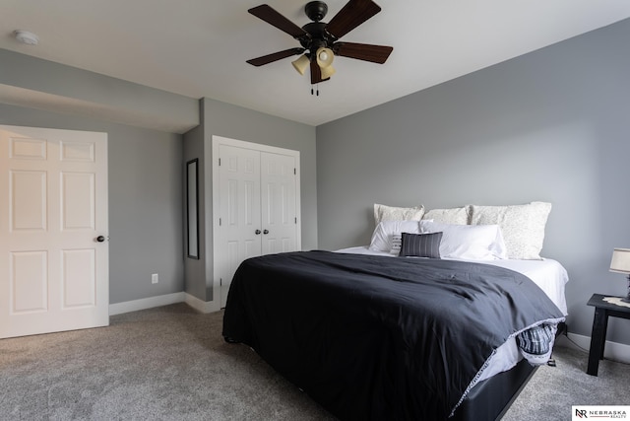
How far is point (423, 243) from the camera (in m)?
2.71
